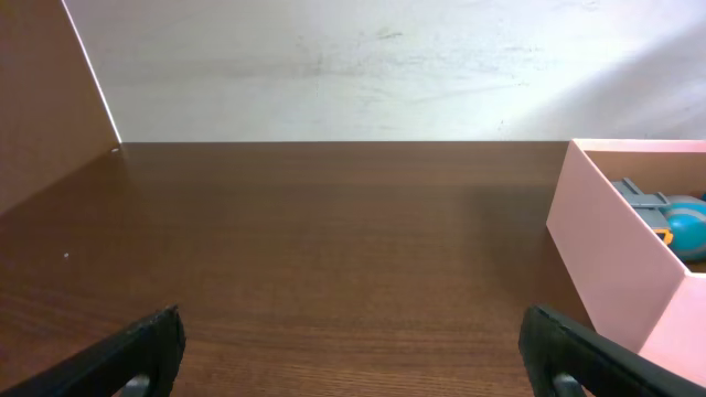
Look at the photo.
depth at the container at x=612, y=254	264 mm.
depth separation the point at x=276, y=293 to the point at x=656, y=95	193 mm.
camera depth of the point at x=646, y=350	227 mm.
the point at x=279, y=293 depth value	334 mm.
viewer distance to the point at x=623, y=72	516 mm.
